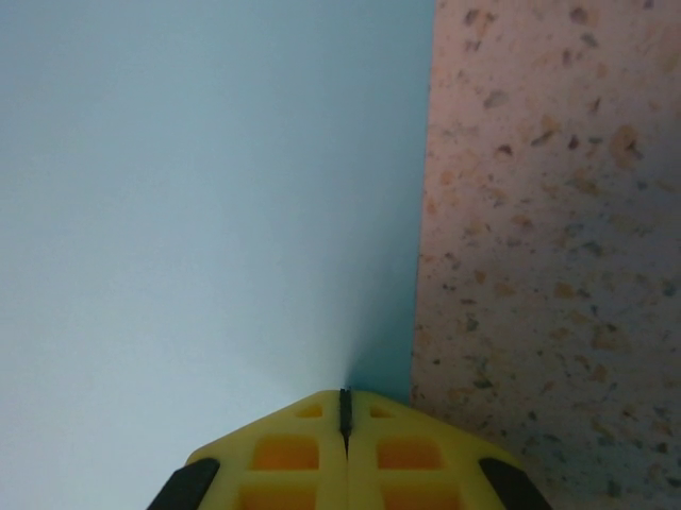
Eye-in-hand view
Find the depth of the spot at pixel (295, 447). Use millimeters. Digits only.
72
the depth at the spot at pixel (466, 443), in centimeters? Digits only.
6.7
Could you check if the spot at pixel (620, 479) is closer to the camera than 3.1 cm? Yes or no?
no
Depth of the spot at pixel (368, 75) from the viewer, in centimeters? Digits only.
7.6
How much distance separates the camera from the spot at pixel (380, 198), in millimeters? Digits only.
81
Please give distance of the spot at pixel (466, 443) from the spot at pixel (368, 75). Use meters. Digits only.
0.066
